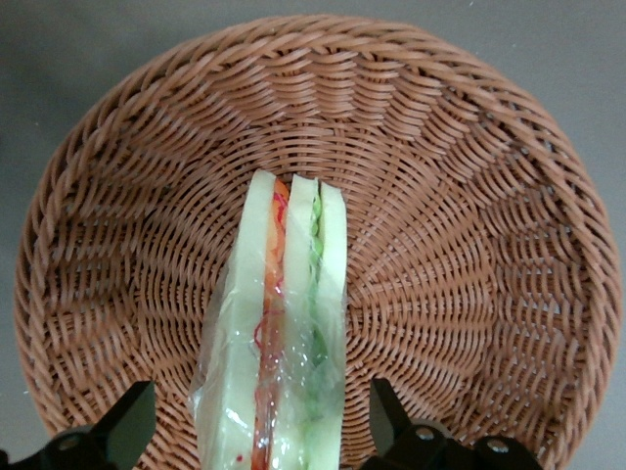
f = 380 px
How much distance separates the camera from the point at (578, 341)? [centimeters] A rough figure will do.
It's about 19cm away.
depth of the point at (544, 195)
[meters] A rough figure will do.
That's 0.18m.
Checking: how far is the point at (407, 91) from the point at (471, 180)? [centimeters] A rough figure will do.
About 6cm apart.
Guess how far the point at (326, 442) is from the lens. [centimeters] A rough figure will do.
Roughly 14cm from the viewpoint.
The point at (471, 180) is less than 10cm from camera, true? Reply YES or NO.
NO
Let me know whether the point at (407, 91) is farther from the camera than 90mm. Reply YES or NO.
YES
